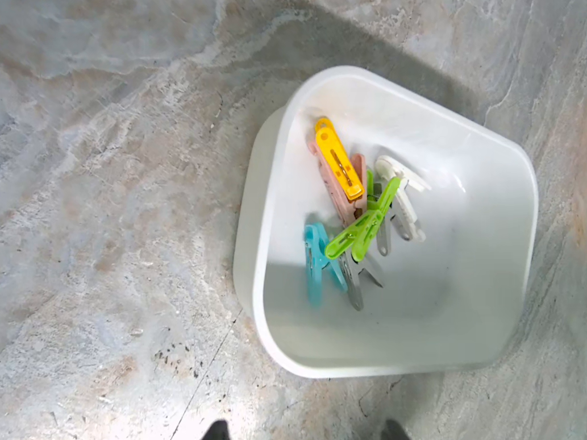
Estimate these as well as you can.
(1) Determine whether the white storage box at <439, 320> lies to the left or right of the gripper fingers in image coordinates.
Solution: right
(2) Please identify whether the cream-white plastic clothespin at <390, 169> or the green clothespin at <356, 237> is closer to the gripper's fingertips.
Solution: green clothespin
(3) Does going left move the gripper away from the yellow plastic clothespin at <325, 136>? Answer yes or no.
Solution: Yes
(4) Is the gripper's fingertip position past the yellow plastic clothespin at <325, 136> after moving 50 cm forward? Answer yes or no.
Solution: Yes
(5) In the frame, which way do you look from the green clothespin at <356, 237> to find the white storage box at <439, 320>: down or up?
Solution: down
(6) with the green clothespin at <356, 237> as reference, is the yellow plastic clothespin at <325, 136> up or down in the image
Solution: up
